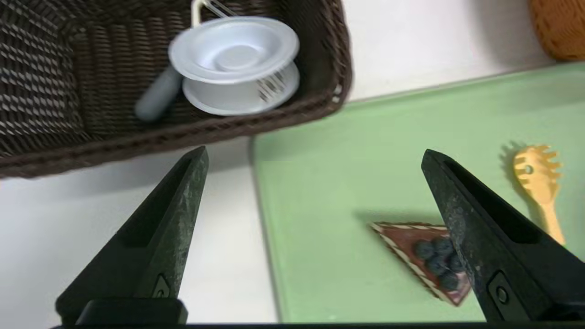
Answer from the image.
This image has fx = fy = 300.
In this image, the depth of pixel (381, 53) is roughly 32.5 cm.
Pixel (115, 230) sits 30.6 cm from the camera.
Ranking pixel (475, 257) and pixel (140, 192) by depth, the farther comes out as pixel (140, 192).
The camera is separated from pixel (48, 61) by 28.5 cm.
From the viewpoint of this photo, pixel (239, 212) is 30.5 cm away.
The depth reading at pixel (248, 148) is 31.3 cm.
